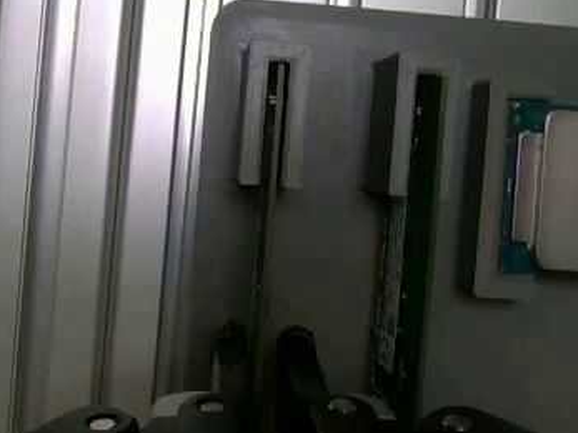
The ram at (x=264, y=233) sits 16.8cm from the camera.
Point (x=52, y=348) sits 18.6cm from the camera.
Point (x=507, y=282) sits 18.1cm from the camera.
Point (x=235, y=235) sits 18.1cm from the camera.
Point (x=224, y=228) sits 18.0cm from the camera.
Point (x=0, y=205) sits 17.9cm from the camera.
